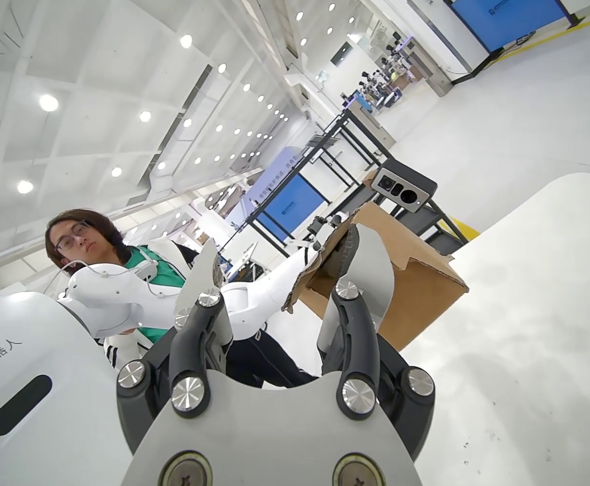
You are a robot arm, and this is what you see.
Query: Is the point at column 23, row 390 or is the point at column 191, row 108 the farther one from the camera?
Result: The point at column 191, row 108.
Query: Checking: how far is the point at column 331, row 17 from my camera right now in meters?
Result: 4.81 m.
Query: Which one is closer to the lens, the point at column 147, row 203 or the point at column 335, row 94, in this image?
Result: The point at column 147, row 203.
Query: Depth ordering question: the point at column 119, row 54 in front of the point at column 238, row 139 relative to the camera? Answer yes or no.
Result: Yes.
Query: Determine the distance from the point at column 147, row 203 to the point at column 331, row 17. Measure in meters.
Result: 5.68 m.
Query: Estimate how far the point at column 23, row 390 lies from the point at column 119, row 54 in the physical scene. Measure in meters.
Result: 3.61 m.
